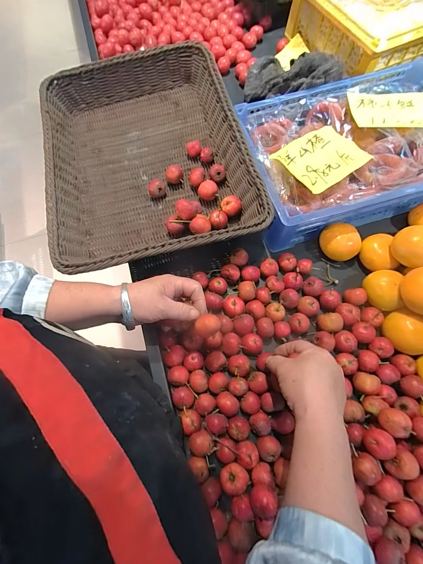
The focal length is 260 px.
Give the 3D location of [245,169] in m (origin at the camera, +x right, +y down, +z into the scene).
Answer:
(0.058, -0.204, 0.489)

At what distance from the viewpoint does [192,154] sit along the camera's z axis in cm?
56.3

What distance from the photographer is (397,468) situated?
35.4 centimetres

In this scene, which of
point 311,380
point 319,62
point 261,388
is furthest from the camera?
point 319,62

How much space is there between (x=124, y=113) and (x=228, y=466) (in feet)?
2.48

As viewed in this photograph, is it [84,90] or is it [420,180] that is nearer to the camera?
[420,180]

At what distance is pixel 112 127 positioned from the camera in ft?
2.01

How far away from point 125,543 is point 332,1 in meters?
1.09

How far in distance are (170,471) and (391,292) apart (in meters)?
0.43

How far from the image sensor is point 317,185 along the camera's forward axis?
0.46 meters

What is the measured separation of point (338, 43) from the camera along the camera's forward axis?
716 mm

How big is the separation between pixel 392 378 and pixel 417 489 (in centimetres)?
13.7

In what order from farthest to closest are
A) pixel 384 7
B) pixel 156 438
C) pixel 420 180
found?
pixel 384 7 > pixel 420 180 > pixel 156 438

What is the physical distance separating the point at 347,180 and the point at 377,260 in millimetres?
150

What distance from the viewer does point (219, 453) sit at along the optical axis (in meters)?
0.37

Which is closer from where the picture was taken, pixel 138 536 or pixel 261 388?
pixel 138 536

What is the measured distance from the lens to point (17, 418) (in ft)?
0.52

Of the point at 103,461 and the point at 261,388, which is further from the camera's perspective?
the point at 261,388

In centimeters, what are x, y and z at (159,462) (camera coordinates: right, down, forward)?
(-4.3, 14.4, 20.5)

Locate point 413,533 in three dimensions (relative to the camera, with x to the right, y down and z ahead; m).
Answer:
(0.255, 0.321, 0.357)

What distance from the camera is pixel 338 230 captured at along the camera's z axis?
0.50m

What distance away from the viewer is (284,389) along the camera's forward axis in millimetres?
318

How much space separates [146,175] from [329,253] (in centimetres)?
40.0
